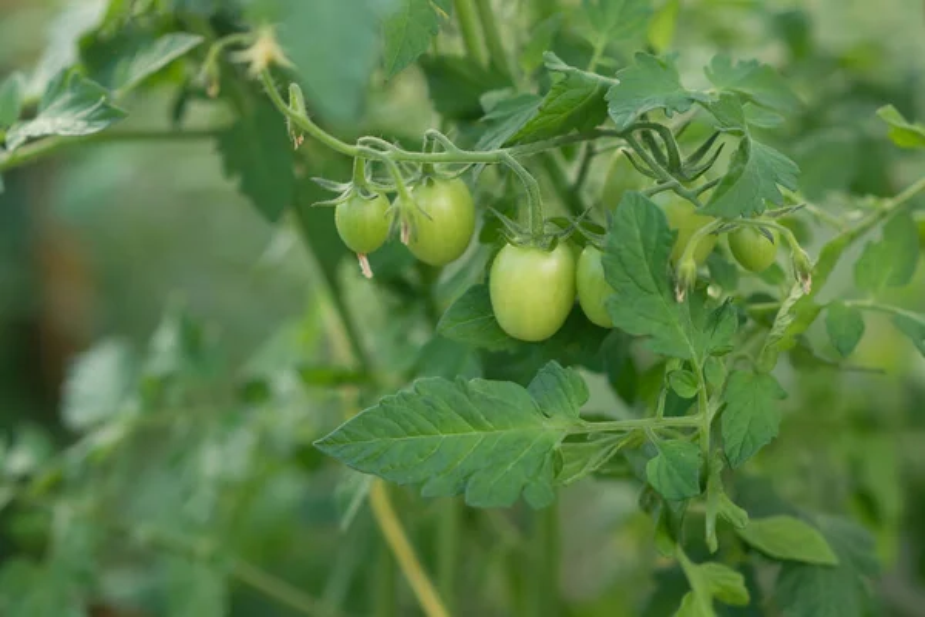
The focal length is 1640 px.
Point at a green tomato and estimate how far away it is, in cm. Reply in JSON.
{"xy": [532, 290], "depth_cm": 53.1}
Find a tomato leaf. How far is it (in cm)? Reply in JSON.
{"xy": [461, 438], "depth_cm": 53.3}
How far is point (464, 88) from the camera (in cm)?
64.0
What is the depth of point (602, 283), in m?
0.54
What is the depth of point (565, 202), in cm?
63.8
